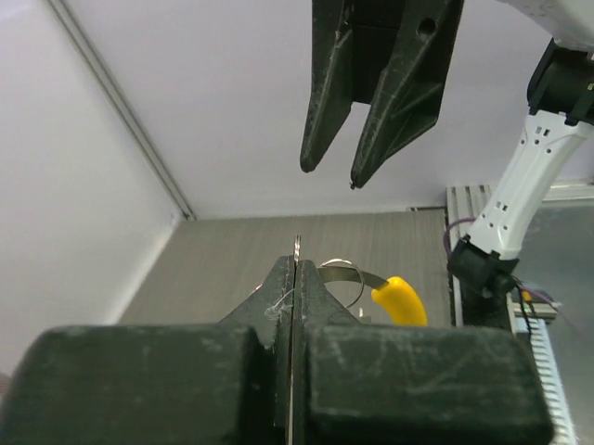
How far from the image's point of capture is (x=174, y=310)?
797 millimetres

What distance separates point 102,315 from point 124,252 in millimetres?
154

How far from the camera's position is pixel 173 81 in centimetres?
79.7

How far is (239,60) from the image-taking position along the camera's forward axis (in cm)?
73.1

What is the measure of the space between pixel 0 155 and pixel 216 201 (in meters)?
0.498

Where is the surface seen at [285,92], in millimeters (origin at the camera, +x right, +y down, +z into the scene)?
(-25, -276, 757)

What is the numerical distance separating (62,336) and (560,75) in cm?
52.9

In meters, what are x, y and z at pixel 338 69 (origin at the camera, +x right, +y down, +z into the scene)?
(0.022, -0.084, 0.197)

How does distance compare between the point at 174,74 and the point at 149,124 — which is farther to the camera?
the point at 149,124

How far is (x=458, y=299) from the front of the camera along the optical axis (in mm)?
626

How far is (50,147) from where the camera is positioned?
2.345ft

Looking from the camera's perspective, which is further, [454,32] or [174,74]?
[174,74]

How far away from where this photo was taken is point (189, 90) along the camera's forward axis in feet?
2.638

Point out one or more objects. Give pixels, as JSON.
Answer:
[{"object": "yellow key", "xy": [400, 301]}]

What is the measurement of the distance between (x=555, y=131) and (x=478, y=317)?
309mm

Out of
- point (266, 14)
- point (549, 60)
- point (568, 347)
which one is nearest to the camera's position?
point (549, 60)

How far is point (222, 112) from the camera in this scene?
32.47 inches

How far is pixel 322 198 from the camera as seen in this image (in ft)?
3.070
